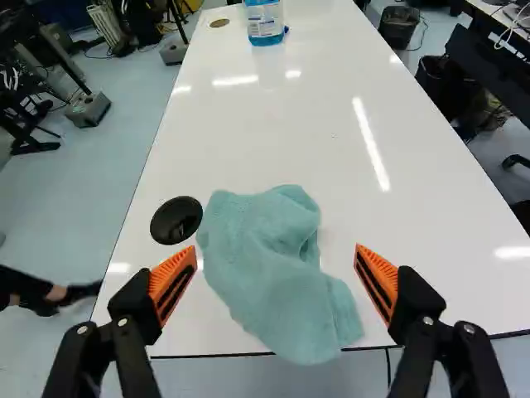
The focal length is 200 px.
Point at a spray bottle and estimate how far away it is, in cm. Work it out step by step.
Pixel: (266, 23)
Edge pixels: (247, 24), (283, 19)
Apparent size = √((283 − 247)² + (24 − 19)²) = 36 px
Actual size ≈ 10.4 cm
Depth = focal length × actual size / apparent size = 200 × 10.4 / 36 = 57.8 cm
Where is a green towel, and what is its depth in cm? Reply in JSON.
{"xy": [266, 269], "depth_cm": 21.8}
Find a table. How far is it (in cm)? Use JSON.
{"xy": [266, 133], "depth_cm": 40.3}
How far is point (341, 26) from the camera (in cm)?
62.0
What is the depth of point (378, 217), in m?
0.29
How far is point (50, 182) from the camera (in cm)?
155.0
